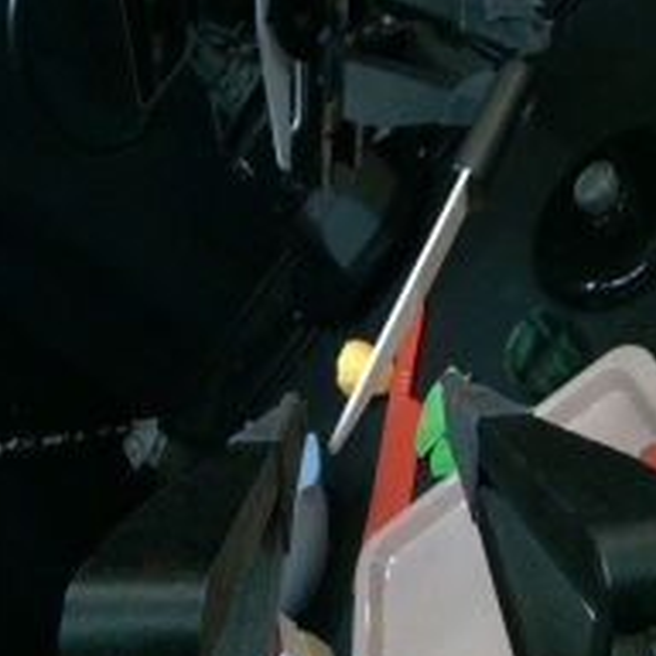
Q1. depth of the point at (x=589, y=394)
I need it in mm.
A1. about 318 millimeters

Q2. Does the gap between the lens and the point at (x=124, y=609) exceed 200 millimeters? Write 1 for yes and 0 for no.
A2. 0

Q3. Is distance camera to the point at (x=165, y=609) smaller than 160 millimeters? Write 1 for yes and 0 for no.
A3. 1

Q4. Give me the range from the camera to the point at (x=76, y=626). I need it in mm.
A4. about 71 millimeters

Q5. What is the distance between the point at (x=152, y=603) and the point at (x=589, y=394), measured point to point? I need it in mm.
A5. about 307 millimeters

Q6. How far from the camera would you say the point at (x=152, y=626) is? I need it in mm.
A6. about 71 millimeters

